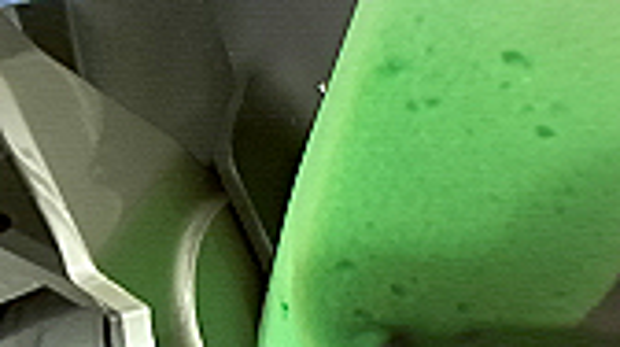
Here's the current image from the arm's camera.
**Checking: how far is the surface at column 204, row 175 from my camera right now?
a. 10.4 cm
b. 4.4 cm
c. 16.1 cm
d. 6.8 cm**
c. 16.1 cm

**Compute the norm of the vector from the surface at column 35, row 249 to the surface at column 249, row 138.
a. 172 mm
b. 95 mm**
b. 95 mm

